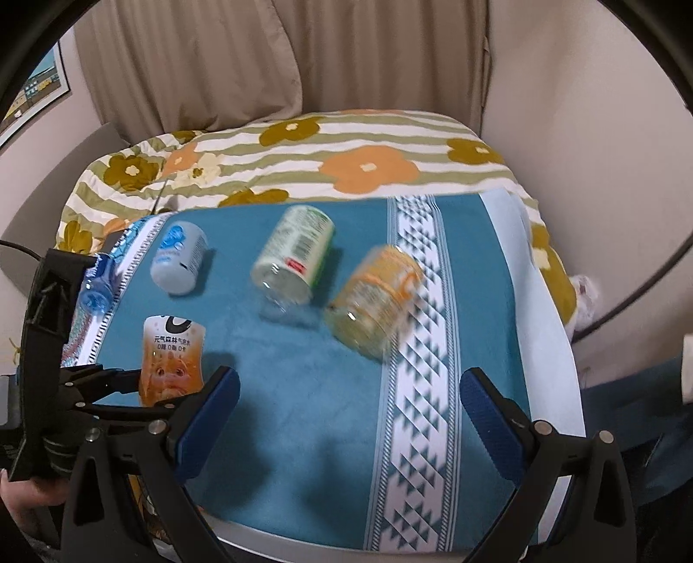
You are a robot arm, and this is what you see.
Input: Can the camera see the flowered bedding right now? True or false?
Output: True
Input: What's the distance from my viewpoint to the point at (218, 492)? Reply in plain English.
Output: Its depth is about 16.3 cm.
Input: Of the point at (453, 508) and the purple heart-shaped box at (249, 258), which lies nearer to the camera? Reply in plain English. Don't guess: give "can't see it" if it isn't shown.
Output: can't see it
